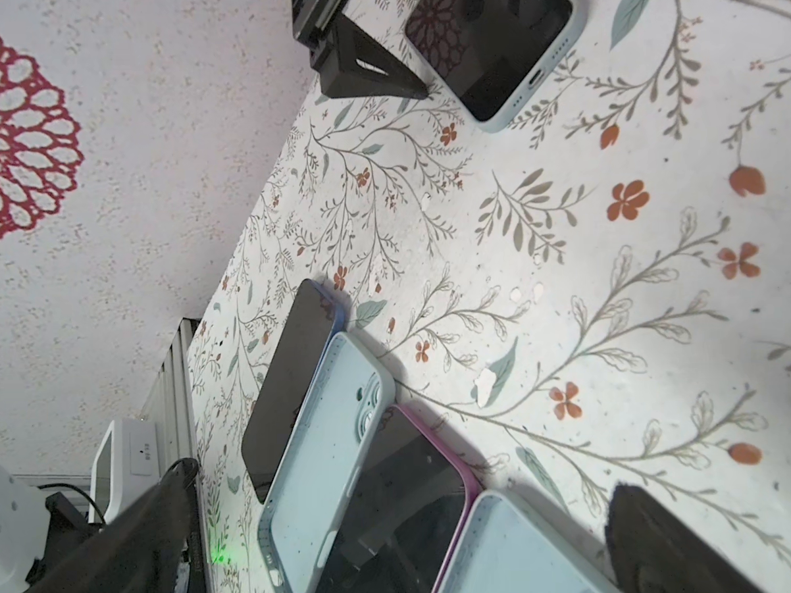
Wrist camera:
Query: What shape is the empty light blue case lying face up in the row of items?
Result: It is a rectangle with rounded corners.
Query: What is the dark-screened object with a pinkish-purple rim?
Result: It is a phone in a pinkish-purple case.
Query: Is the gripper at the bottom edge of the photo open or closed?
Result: It is open.
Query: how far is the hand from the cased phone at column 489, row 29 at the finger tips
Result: 0.253 m
